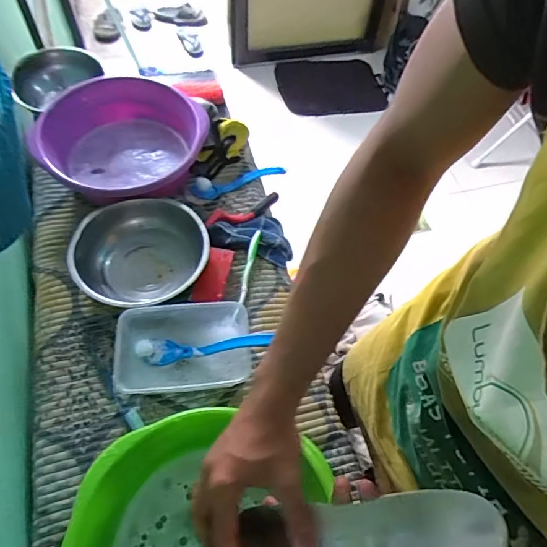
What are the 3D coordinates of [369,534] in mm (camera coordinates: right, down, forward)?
(83, 226, 369)

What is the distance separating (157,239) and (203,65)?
224.0 cm

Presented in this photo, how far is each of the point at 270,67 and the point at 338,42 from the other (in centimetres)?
42.7

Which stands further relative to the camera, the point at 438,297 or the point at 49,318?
the point at 49,318

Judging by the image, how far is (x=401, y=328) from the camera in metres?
0.536

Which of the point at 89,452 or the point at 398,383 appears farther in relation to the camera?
the point at 89,452

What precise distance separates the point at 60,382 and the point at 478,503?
1.759ft

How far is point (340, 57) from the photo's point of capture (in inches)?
92.85

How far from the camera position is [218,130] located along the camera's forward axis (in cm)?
82.0

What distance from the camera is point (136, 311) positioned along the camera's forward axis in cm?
59.3

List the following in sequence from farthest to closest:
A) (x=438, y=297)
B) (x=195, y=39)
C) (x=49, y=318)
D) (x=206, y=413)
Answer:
(x=195, y=39), (x=49, y=318), (x=206, y=413), (x=438, y=297)

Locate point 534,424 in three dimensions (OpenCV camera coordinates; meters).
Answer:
(0.139, 0.080, 0.225)

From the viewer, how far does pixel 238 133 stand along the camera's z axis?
84.7 cm

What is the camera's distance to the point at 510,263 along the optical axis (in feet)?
0.838

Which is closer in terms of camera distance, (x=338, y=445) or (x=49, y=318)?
(x=338, y=445)

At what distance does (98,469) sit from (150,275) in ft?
1.063

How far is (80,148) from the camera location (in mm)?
790

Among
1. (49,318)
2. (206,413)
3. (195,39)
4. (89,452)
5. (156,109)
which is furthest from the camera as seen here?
(195,39)

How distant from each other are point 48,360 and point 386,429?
484 millimetres

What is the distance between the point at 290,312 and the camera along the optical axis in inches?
15.56

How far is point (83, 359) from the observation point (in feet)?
2.060

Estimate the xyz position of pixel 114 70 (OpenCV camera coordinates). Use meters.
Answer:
(-0.935, -1.193, 2.564)

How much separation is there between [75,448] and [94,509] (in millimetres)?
142
